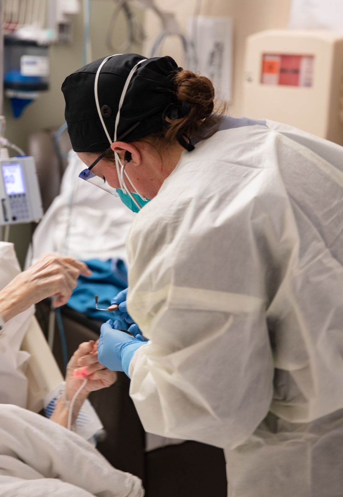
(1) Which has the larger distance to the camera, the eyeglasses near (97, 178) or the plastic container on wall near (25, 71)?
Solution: the plastic container on wall
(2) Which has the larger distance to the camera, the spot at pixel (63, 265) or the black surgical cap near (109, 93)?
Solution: the spot at pixel (63, 265)
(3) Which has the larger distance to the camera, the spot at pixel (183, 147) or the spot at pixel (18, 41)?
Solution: the spot at pixel (18, 41)
